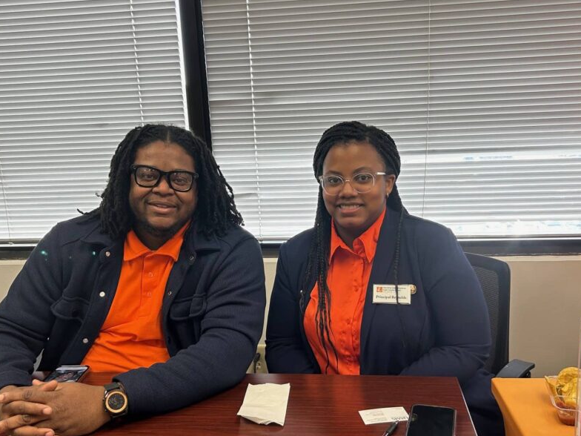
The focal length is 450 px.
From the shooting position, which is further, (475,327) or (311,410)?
(475,327)

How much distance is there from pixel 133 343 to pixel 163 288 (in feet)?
0.67

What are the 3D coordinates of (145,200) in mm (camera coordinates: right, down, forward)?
(-485, -57, 1517)

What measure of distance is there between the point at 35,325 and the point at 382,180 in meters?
1.24

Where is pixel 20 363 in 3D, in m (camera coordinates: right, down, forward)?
(-0.77, 0.41, 1.27)

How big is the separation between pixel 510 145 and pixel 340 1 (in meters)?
1.09

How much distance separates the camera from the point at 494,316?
167cm

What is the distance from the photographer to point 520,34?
7.18ft

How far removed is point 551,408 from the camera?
103 centimetres

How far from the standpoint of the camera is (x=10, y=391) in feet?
3.43

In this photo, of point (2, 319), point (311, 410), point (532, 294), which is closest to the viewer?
point (311, 410)

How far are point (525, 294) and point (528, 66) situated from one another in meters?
1.11

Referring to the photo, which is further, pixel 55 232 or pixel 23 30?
pixel 23 30

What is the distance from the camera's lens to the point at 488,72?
222cm

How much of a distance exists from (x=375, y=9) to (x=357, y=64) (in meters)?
0.26

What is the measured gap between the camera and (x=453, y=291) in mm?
1490

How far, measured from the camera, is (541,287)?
88.1 inches

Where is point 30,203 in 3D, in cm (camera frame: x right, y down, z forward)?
(-150, -8, 260)

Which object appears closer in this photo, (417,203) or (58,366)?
(58,366)

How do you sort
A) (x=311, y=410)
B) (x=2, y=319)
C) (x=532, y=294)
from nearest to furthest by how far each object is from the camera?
(x=311, y=410)
(x=2, y=319)
(x=532, y=294)

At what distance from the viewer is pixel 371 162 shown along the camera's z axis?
1571 millimetres

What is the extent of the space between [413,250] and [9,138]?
230 cm

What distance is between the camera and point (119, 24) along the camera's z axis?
7.86 feet
